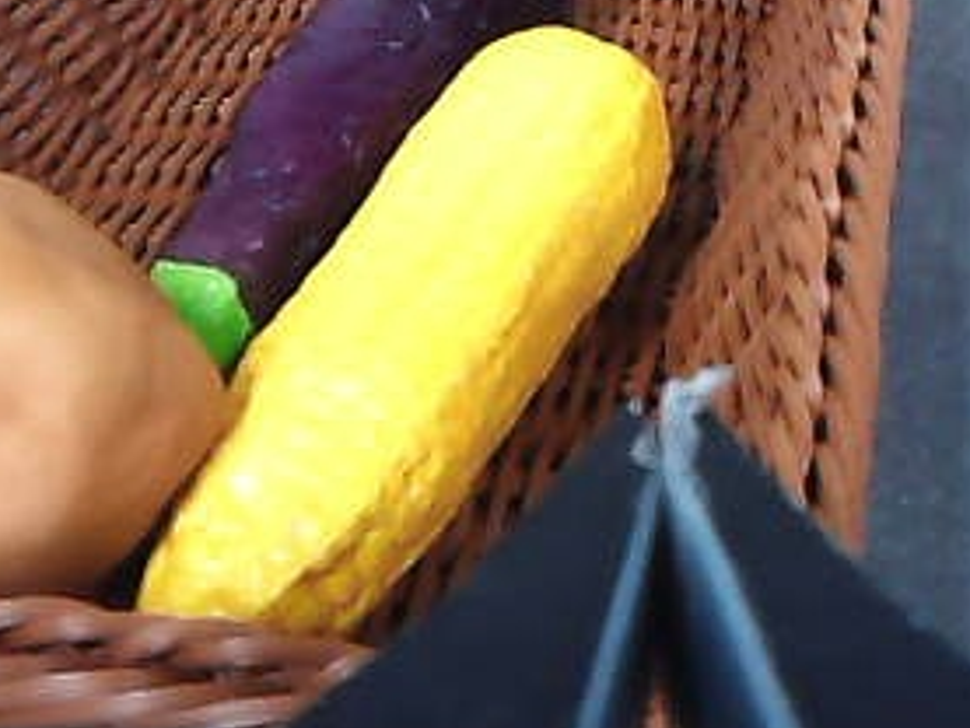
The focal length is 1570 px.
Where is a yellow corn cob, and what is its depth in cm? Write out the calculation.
Location: (386, 383)
Endpoints: (309, 278), (515, 418)
Apparent span = √((515 - 309)² + (418 - 278)²) = 249 px
Real span ≈ 3.7 cm
Depth = focal length × real span / apparent span = 1570 × 3.7 / 249 = 23.3 cm
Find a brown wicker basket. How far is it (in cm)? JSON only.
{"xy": [61, 8], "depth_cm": 32.5}
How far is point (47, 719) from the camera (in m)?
0.167
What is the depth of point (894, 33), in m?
0.264
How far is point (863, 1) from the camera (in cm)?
27.0
